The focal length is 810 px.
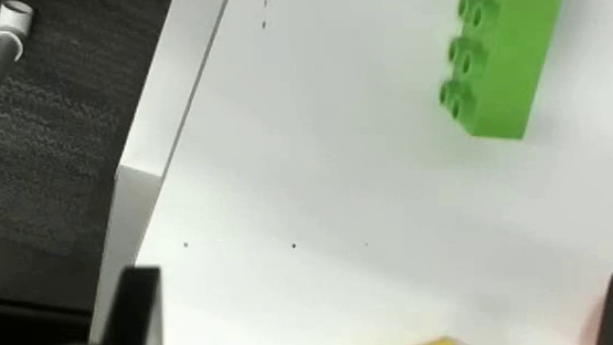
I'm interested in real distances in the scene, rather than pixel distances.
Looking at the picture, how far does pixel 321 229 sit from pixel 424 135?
2.21 inches

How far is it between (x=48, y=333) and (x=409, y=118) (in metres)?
0.966

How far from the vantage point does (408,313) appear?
362mm

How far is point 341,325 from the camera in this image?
1.181 ft

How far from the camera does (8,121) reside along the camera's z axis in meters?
1.063

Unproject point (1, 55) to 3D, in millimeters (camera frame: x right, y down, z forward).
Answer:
(-349, -133, 916)

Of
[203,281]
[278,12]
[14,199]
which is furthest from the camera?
[14,199]

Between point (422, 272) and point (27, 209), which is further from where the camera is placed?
point (27, 209)

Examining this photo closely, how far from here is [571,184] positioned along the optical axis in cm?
34.5

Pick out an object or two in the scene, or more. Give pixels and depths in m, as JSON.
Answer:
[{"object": "green block", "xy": [515, 38], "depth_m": 0.279}]

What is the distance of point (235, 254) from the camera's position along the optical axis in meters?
0.339

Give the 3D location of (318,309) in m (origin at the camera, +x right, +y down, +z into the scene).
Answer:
(0.005, 0.060, 0.355)

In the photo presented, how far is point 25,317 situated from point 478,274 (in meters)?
0.948

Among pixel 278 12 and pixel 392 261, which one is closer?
pixel 278 12

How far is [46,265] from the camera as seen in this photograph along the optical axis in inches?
45.34

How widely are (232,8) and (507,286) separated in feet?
0.562

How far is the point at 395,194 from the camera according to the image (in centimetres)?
33.7

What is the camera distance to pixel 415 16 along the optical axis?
0.309m
